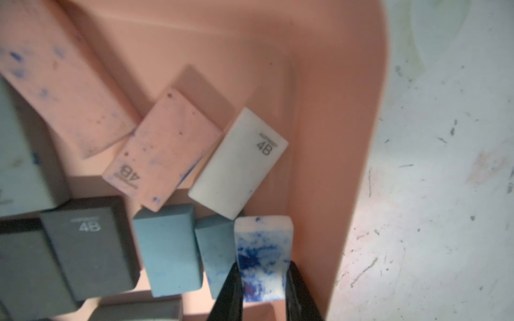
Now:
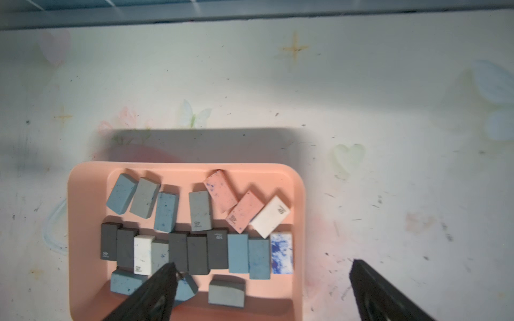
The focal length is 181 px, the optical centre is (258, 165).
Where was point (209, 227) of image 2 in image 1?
[45, 202]
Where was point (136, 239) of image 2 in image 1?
out of view
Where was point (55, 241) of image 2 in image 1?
out of view
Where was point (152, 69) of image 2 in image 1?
out of view
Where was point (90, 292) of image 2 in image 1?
out of view
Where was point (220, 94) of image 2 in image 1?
out of view
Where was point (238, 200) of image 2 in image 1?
[137, 117]
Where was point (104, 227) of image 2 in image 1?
out of view
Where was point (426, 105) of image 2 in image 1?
out of view
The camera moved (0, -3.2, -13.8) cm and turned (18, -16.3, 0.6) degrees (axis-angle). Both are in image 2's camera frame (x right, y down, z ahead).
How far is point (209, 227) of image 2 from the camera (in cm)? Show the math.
In image 1: (45, 202)
Lens distortion: small
Without the rotation = (45, 202) rotated by (-18, 16.3, -0.6) degrees = (125, 252)
Parallax in x = 125 - 209 = -84 px
Pixels from centre = 125 - 258 = -133 px
Depth = (focal length * move right - pixels from centre * move ahead) / parallax = (181 * 0 - (-133) * (-13.8)) / (-84) = (0 - 1835.4) / (-84) = -1835.4 / (-84) = 21.9 cm
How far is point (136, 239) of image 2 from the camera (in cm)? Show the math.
In image 1: out of view, so can't triangulate
Estimated depth: about 23.3 cm
